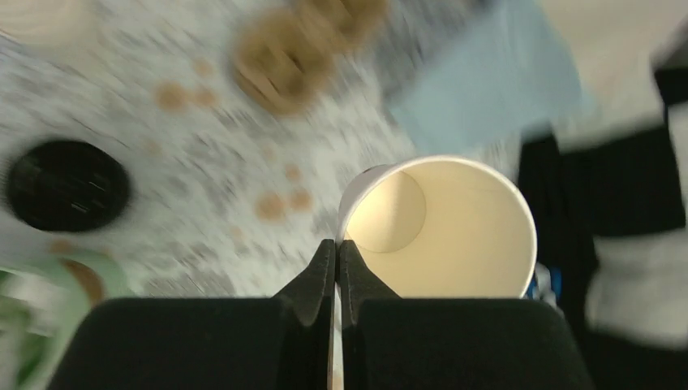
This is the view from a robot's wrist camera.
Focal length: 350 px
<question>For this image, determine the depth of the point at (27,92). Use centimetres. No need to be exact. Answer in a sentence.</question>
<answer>The point at (27,92) appears at a camera distance of 38 centimeters.</answer>
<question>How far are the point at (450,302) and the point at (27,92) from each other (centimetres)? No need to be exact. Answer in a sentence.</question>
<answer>distance from the point at (450,302) to the point at (27,92) is roughly 52 centimeters</answer>
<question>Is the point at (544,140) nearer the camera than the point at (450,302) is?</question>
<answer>Nope.</answer>
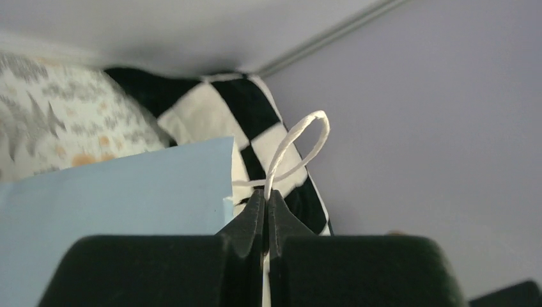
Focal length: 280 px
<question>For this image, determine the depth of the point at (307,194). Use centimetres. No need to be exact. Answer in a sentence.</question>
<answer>The point at (307,194) appears at a camera distance of 66 centimeters.</answer>
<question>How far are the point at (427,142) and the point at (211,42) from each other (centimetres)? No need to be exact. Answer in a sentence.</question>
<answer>distance from the point at (427,142) to the point at (211,42) is roughly 62 centimeters</answer>
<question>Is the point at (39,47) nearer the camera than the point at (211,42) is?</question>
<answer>Yep.</answer>
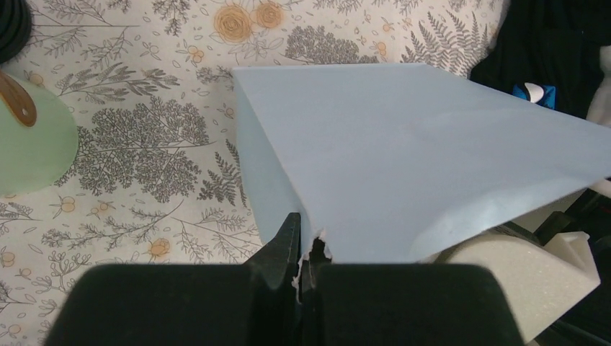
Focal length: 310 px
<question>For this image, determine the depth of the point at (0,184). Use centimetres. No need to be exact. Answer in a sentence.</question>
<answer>The point at (0,184) appears at a camera distance of 22 centimeters.</answer>
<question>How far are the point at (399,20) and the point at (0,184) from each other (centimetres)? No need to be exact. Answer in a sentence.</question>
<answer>distance from the point at (399,20) to the point at (0,184) is roughly 43 centimeters</answer>
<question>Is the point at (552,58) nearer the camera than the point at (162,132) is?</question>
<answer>Nope.</answer>
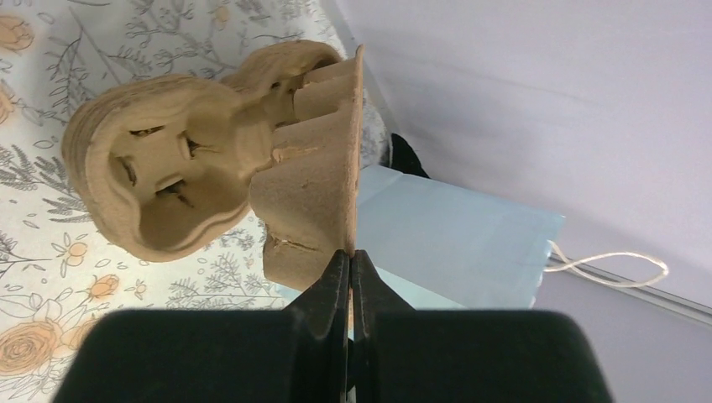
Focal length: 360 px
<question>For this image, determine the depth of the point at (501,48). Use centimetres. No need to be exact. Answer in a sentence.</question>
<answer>The point at (501,48) appears at a camera distance of 35 centimeters.</answer>
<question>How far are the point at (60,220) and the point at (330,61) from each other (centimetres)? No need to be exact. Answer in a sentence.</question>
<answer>distance from the point at (60,220) to the point at (330,61) is roughly 22 centimeters</answer>
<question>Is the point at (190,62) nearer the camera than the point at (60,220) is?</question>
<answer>Nope.</answer>
